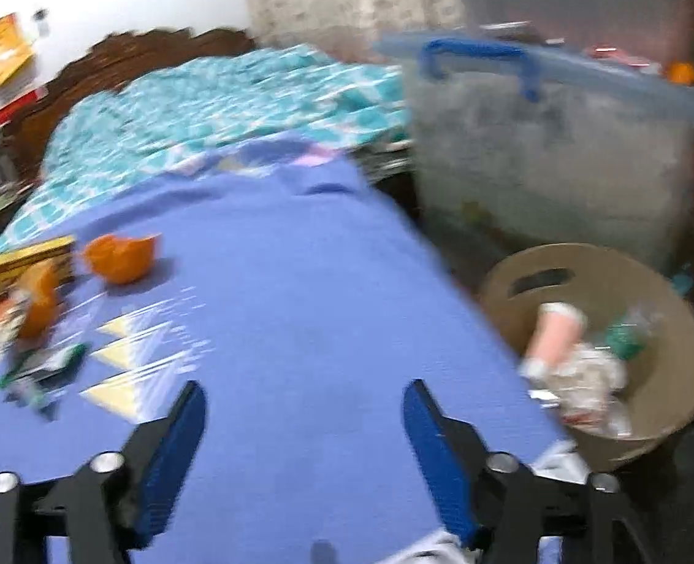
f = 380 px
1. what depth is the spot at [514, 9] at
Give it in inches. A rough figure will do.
Around 13 in.
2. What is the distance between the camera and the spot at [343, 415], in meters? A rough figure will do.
Around 0.21 m.
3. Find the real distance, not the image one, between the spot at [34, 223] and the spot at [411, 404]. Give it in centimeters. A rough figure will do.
Around 102 cm.
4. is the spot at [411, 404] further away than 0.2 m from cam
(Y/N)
N.
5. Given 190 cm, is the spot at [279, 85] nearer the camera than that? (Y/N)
Y.
